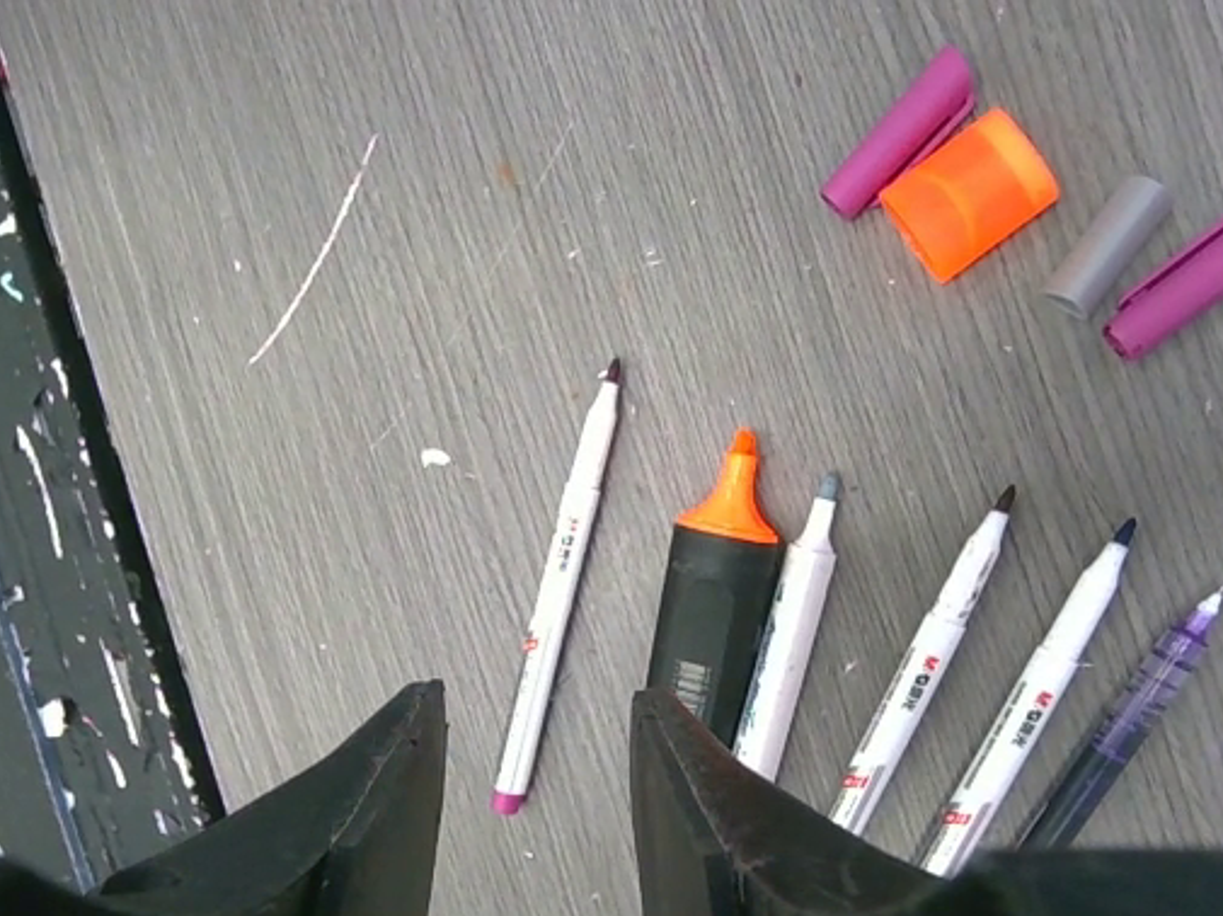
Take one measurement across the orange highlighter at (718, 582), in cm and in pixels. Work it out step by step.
Physical size ≈ 2.8 cm
Edge pixels: (666, 570), (772, 596)
Size in the image = √((772 − 666)² + (596 − 570)²) = 109 px
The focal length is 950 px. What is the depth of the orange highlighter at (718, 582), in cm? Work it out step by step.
Depth = focal length × physical size / size in the image = 950 × 2.8 / 109 = 24.4 cm
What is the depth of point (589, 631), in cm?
27.6
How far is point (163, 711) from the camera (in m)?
0.33
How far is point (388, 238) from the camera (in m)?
0.28
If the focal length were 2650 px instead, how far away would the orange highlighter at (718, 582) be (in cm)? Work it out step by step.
Depth = focal length × physical size / size in the image = 2650 × 2.8 / 109 = 68.1 cm
